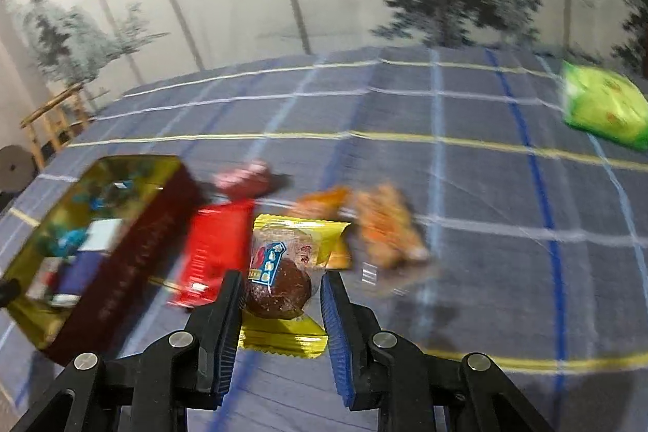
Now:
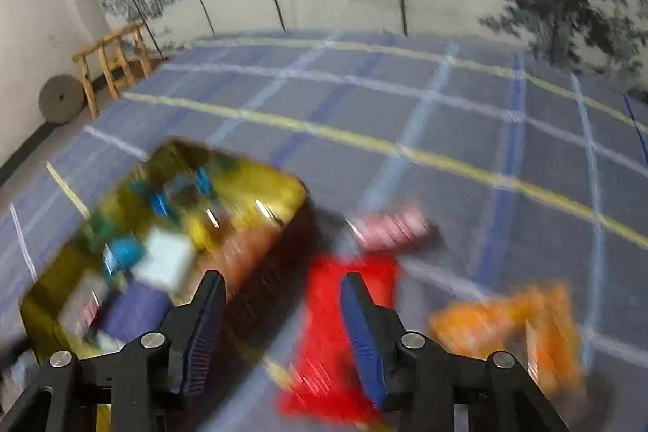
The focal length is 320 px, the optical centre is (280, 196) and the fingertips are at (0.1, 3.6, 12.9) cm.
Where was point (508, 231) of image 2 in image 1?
[345, 164]
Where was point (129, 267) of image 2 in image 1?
[76, 248]
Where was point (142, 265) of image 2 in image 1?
[85, 243]
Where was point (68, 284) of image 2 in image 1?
[32, 271]
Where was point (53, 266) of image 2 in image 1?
[19, 263]
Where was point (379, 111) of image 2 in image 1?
[255, 112]
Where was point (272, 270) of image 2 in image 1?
[168, 224]
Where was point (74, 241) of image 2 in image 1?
[33, 242]
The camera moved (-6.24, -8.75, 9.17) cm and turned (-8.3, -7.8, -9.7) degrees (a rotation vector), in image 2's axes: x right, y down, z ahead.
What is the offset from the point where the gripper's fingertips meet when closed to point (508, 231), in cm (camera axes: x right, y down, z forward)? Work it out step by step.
Match in image 1: (345, 164)
Lens distortion: too large to triangulate
Depth ≈ 20.0 cm
Right of the camera ≈ 17.7 cm
Down from the camera ≈ 2.7 cm
Offset = (right, down, depth) - fingertips = (17.7, 2.7, 20.0) - (0.1, 3.6, 12.9) = (17.6, -0.9, 7.1) cm
Is that point where the fingertips would close? no
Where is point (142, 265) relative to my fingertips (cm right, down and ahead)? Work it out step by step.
Match in image 1: (85, 243)
Lens distortion: significant, but it mostly cancels in the depth
Corrected for the turn = (85, 243) rotated by (8.3, 7.8, 9.7) degrees = (140, 167)
Shift in y = 167 - 265 = -98 px
Pixels from centre = 167 - 196 = -29 px
Depth = (focal length · move down - pixels from centre · move ahead) / shift = (320 · (-8.75) - (-29) · 9.17) / (-98) = (-2800 - (-265.93)) / (-98) = -2534.07 / (-98) = 25.9 cm
Right of the camera ≈ -12.1 cm
Down from the camera ≈ 6.1 cm
Offset = (right, down, depth) - fingertips = (-12.1, 6.1, 25.9) - (0.1, 3.6, 12.9) = (-12.2, 2.5, 13.0) cm
Is that point where the fingertips would close? no
